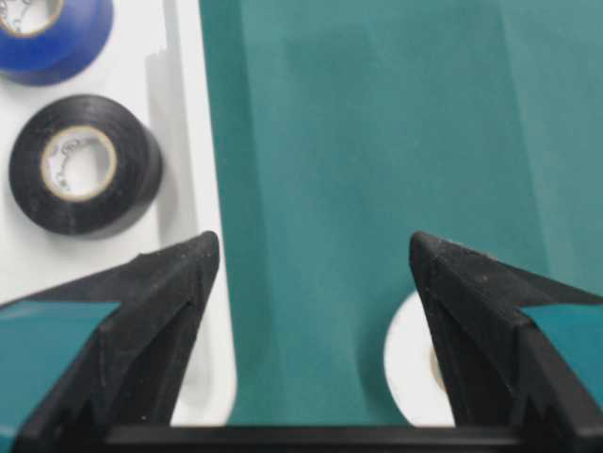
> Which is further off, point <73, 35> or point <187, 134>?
point <73, 35>
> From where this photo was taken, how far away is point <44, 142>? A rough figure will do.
294 mm
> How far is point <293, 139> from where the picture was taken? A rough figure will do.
305 mm
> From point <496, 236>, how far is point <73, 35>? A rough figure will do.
233 mm
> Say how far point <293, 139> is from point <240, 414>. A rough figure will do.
137 mm
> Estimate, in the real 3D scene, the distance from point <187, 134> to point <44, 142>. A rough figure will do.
81 mm
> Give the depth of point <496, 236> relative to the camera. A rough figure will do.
285 mm
